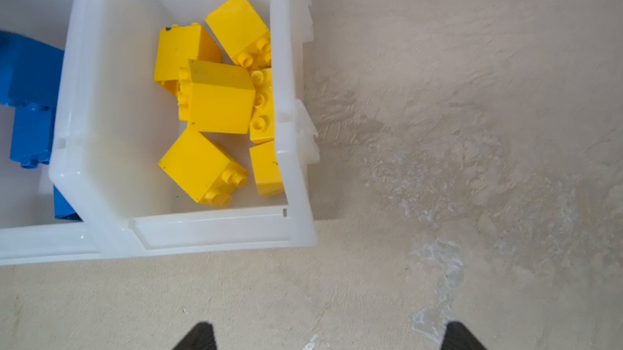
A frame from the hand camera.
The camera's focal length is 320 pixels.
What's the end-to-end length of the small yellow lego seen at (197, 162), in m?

0.047 meters.

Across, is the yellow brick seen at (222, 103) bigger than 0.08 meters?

No.

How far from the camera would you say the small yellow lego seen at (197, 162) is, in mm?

201 millimeters.

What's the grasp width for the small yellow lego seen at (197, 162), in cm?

3.3 centimeters.

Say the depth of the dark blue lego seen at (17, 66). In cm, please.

20.2 centimeters.

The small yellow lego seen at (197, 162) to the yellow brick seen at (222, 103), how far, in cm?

3.8 centimeters.

